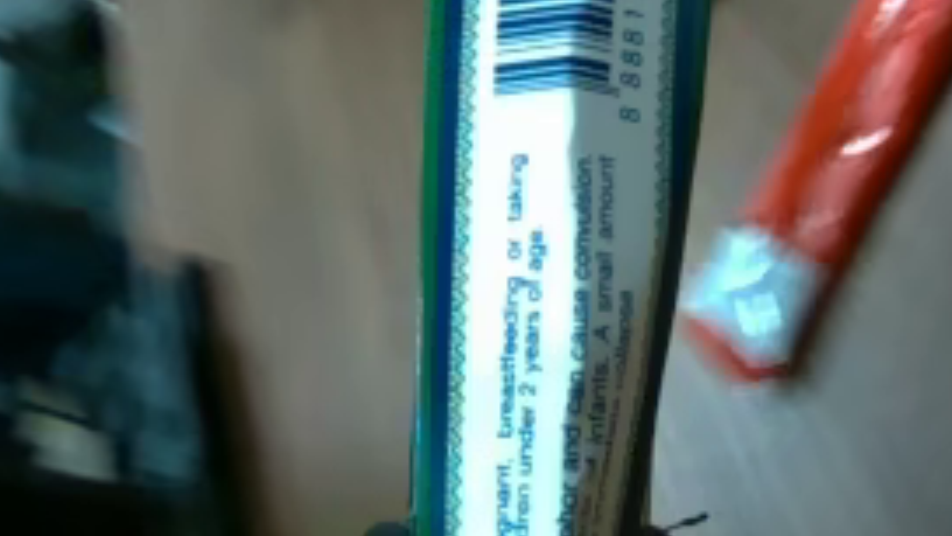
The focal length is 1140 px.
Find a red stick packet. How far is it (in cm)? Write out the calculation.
Pixel: (789, 246)
Endpoints: (843, 33), (944, 90)
Size in pixels = √((944 - 843)² + (90 - 33)²) = 116 px
Real size ≈ 2.6 cm
Distance = focal length · real size / size in pixels = 1140 · 2.6 / 116 = 25.6 cm
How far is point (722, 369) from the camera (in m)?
0.280
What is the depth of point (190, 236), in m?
0.556
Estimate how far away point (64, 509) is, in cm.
38.7
